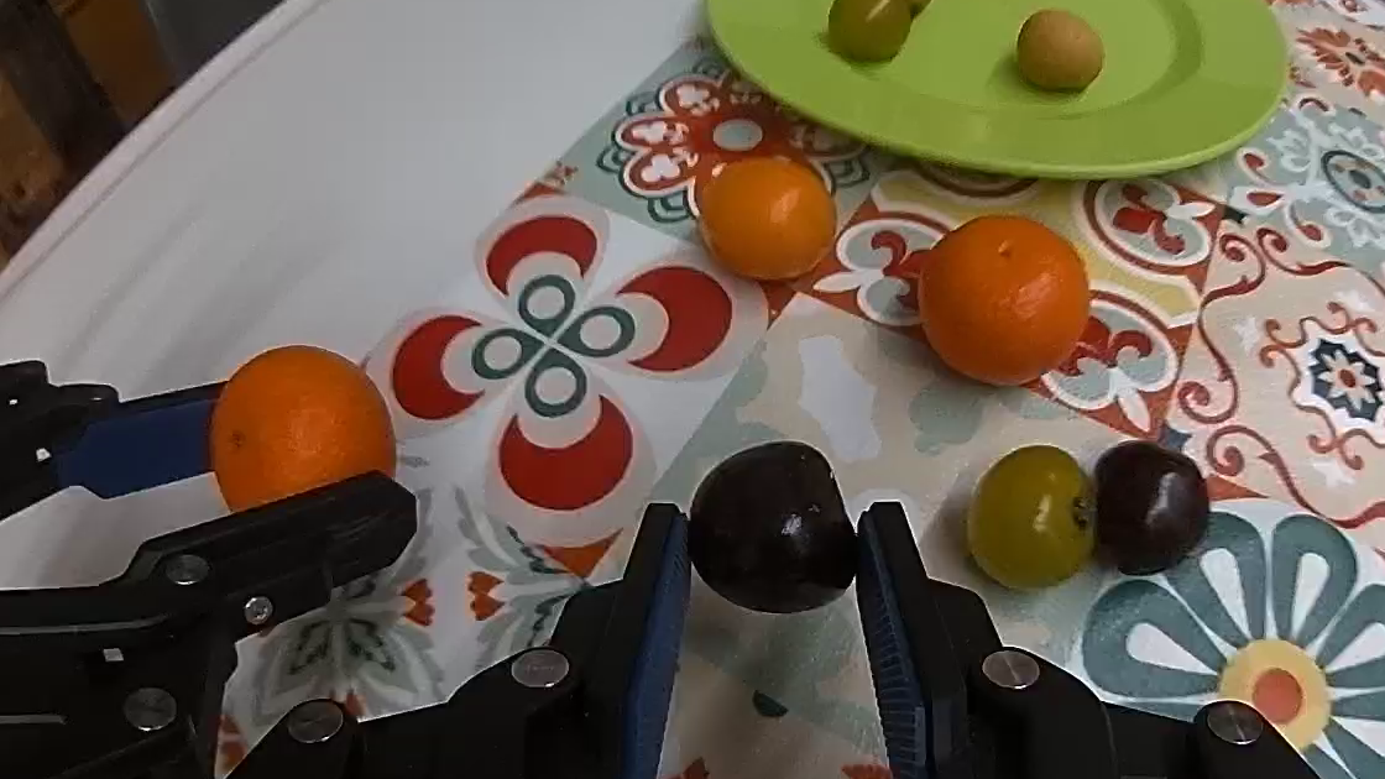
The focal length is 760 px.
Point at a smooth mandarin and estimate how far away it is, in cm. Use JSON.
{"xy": [767, 219], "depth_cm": 18.6}
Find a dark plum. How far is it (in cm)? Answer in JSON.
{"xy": [777, 528], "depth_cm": 11.3}
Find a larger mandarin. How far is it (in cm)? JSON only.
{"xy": [1002, 298], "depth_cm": 15.7}
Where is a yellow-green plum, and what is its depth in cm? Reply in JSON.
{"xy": [1033, 517], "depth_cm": 13.6}
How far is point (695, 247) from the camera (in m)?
0.214
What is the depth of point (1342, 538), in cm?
14.2
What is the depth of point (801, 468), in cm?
12.0
